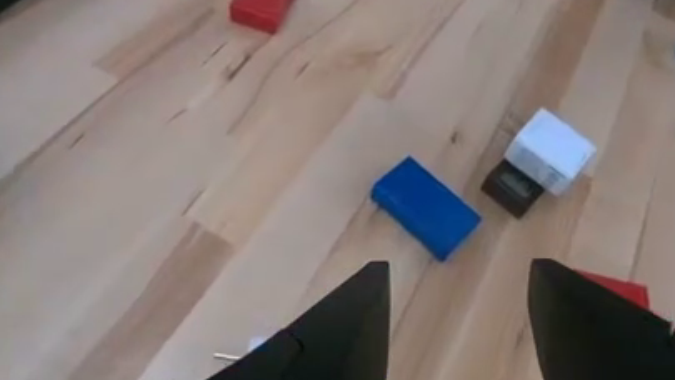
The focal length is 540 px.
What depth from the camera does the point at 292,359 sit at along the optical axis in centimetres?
6.6

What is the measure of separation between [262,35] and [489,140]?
18.3cm

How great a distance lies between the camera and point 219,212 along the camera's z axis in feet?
1.079

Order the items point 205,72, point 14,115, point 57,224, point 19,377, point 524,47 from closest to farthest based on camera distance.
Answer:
point 19,377 < point 57,224 < point 14,115 < point 205,72 < point 524,47

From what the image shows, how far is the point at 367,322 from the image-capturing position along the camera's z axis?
0.254 feet

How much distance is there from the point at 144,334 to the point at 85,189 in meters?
0.094

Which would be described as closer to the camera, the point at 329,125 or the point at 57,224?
the point at 57,224

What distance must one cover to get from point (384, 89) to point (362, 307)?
32.7 cm

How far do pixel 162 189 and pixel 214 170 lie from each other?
3.1 centimetres

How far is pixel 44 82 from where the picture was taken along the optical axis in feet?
1.196

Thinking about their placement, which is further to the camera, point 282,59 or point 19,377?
point 282,59

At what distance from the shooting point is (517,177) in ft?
1.132

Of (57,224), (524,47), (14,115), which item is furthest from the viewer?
(524,47)

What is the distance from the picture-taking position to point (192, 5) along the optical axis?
1.363 feet

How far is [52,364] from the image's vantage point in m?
0.279

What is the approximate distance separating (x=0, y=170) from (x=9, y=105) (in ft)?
0.154

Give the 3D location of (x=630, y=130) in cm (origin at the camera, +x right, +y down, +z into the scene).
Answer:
(23.4, -4.7, 40.1)

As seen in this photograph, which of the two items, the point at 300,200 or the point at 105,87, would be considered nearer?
the point at 300,200

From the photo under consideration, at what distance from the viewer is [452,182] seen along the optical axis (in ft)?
1.172

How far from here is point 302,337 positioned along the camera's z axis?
0.238 feet

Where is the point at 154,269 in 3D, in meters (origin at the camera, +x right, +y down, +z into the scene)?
(-0.097, 0.043, 0.308)

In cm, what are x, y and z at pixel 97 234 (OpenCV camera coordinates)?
(-12.9, 2.4, 31.6)

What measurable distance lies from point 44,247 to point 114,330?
6.2 cm
